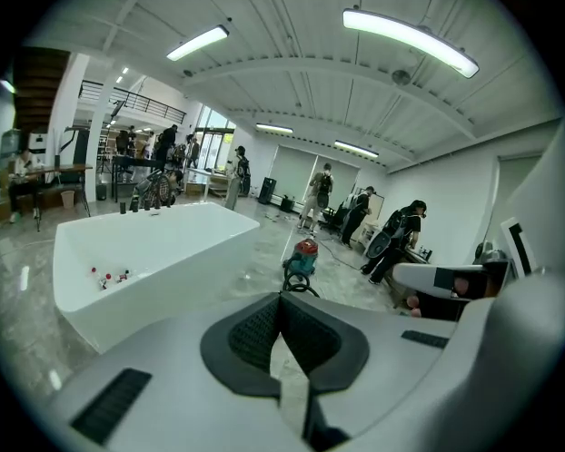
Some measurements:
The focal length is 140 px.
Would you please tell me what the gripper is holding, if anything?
Nothing; it's empty.

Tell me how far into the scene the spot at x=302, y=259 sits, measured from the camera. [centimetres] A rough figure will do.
The distance from the camera to the spot at x=302, y=259 is 169 cm.

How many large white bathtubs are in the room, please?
One.

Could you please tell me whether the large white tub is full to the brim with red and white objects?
No, it isn't.

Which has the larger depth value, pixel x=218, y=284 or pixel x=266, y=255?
Seen from the camera, of pixel x=218, y=284 and pixel x=266, y=255 the further one is pixel x=266, y=255.

